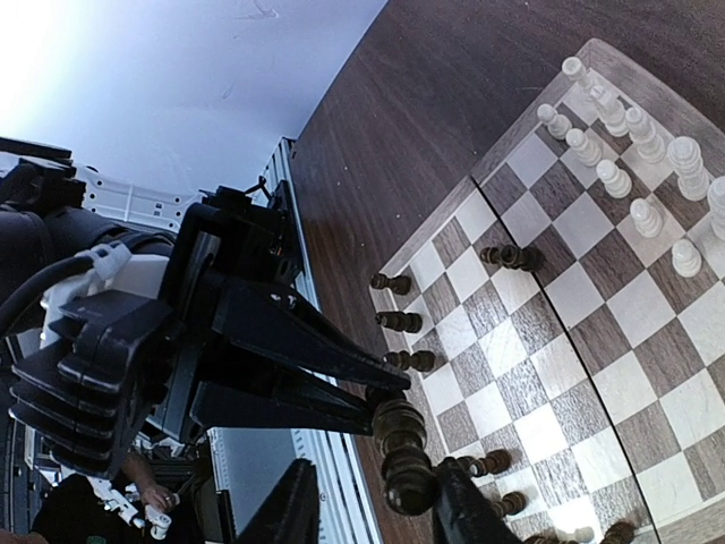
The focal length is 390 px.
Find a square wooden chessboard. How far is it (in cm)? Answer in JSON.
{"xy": [582, 365], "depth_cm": 18.8}
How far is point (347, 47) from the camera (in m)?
0.57
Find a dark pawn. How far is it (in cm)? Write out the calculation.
Location: (399, 283)
Edges: (372, 278), (411, 287)
Apparent size = sqrt((411 - 372)**2 + (287 - 278)**2) = 40 px
True size ~ 3.3 cm
Distance from the camera = focal length * true size / apparent size = 390 * 3.3 / 40 = 32.2 cm
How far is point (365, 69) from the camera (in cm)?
50.1
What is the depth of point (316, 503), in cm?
9.1
